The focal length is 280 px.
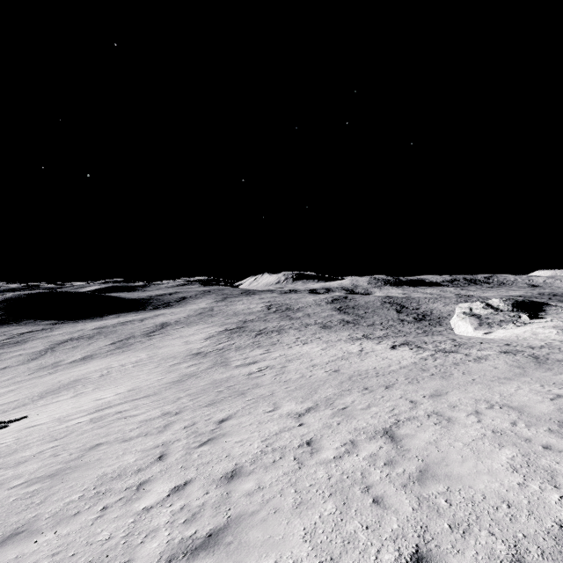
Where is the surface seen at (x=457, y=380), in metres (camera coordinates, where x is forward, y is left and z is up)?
(12.15, -7.61, -4.27)

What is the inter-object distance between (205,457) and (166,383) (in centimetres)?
1399

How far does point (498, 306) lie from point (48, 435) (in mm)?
54992

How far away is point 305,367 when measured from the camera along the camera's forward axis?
19.4 meters

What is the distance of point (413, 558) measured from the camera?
3.73m

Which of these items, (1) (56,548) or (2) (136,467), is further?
(2) (136,467)

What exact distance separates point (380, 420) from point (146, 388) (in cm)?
1654

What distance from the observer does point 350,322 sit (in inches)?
2224

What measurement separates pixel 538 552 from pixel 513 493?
131 cm

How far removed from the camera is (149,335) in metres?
56.0

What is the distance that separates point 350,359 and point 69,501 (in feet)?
58.5

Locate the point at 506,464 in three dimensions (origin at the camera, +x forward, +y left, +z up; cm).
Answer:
(558, -445, -362)

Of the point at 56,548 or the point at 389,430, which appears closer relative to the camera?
the point at 56,548

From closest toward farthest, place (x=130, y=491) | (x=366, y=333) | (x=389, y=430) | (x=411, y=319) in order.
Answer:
(x=130, y=491)
(x=389, y=430)
(x=366, y=333)
(x=411, y=319)

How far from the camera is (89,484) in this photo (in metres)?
6.82

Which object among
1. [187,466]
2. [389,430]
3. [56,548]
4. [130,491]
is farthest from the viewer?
[389,430]

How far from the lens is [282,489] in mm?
5617

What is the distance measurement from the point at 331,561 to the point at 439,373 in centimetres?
1224

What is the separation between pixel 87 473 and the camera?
7.39 meters

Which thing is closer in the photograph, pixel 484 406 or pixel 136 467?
pixel 136 467

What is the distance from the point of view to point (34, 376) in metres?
36.8

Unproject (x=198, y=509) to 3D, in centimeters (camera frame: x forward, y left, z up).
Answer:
(532, 157, -432)

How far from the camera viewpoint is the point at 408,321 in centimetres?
5666
